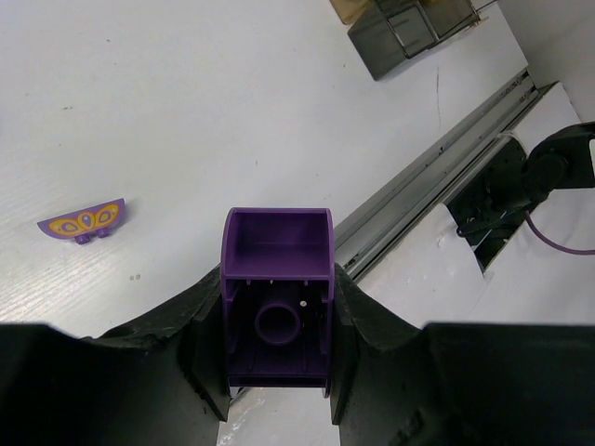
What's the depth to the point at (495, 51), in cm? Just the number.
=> 59.5
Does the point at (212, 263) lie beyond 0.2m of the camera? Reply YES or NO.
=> YES
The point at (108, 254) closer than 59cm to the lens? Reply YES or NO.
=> YES
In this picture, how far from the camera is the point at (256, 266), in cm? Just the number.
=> 11.7
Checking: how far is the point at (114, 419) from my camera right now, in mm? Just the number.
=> 28
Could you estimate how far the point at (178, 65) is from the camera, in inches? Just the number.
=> 14.3
